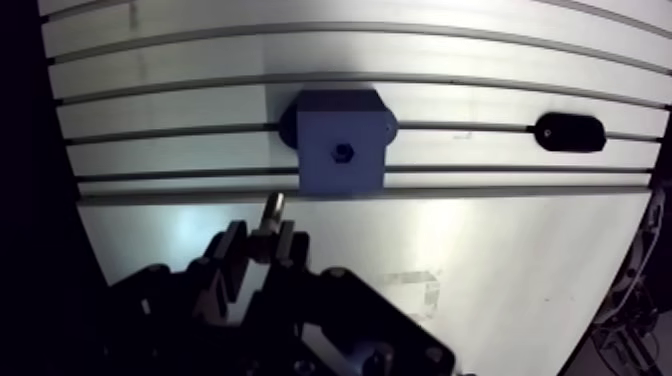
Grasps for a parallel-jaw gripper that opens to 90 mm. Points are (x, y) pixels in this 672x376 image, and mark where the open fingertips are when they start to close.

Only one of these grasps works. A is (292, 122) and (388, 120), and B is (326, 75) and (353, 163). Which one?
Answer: A

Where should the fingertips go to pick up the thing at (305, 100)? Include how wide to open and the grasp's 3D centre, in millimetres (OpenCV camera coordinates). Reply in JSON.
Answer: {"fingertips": [[291, 139], [389, 138]], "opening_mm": 90, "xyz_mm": [8, -54, 347]}

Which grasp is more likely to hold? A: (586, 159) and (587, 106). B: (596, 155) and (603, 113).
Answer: A

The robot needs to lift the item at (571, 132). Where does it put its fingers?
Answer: [[571, 157], [577, 112]]

